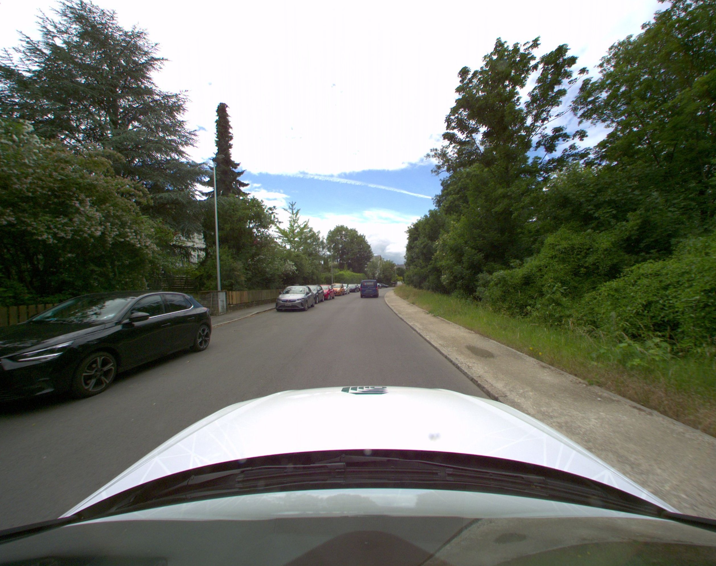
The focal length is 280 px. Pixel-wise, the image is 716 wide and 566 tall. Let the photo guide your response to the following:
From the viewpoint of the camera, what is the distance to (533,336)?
18.8 ft

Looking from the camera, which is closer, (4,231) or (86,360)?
(86,360)

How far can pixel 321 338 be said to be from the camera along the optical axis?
7.82 meters

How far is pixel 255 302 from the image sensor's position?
1819 cm

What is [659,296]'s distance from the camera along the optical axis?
5136 millimetres

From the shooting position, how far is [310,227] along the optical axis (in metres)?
39.2

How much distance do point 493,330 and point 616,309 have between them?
7.92 ft

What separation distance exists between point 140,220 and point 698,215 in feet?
59.9

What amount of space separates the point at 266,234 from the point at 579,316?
18.7m

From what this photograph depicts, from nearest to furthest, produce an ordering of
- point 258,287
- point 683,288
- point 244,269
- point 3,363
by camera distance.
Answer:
1. point 3,363
2. point 683,288
3. point 244,269
4. point 258,287

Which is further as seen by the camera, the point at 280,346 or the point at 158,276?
the point at 158,276

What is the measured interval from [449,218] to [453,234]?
14.5 feet

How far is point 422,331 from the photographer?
8.23 meters

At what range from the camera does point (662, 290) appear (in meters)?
5.15

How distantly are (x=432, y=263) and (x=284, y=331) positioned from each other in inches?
618

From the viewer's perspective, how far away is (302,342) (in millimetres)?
7234

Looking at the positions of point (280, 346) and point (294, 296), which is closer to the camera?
point (280, 346)

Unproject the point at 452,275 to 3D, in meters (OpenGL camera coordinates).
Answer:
(6.05, 0.50, -17.60)

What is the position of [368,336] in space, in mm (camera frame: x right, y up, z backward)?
(306, -1535, -8077)

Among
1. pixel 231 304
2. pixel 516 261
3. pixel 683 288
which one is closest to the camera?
pixel 683 288

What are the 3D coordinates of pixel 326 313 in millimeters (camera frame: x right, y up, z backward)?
(-1656, -1569, -14444)

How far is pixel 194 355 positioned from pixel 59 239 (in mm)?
4066

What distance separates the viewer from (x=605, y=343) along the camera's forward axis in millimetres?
4430
